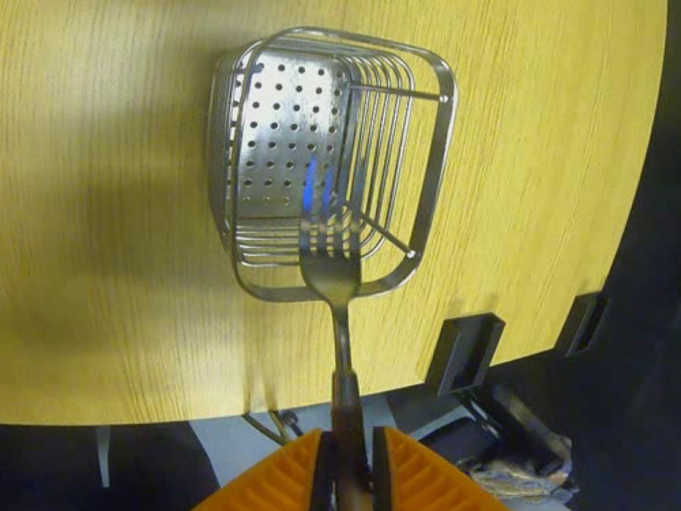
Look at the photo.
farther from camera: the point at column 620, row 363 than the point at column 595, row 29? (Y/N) Y
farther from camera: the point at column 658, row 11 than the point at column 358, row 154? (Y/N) Y
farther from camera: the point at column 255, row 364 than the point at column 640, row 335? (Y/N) N
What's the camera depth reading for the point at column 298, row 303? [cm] 30.1 cm from the camera.
